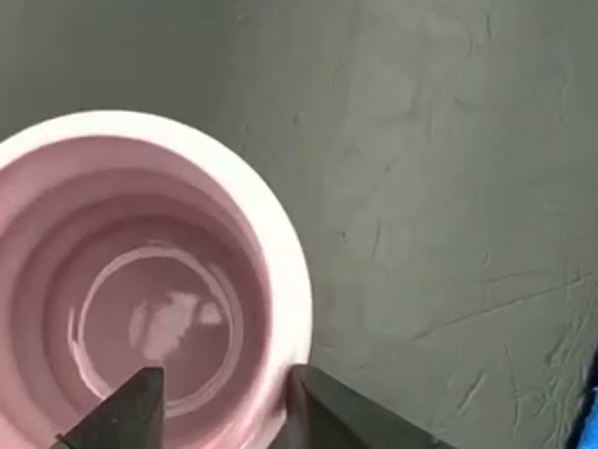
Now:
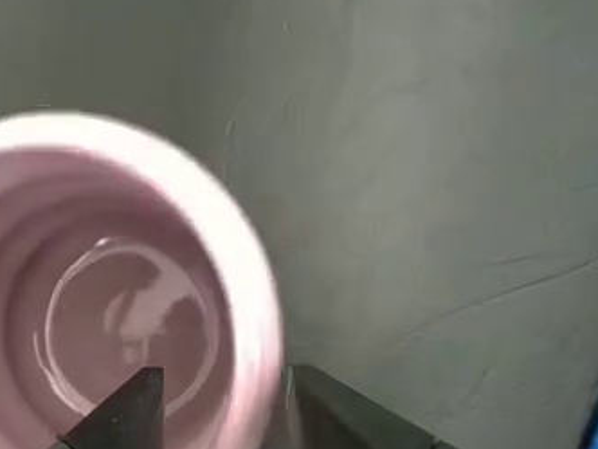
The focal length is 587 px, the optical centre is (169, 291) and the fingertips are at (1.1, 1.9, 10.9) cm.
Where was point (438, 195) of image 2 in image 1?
[436, 211]
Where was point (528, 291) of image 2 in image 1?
[517, 306]
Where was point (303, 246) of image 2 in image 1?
[313, 253]
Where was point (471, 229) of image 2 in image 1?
[465, 245]
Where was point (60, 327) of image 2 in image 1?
[93, 321]
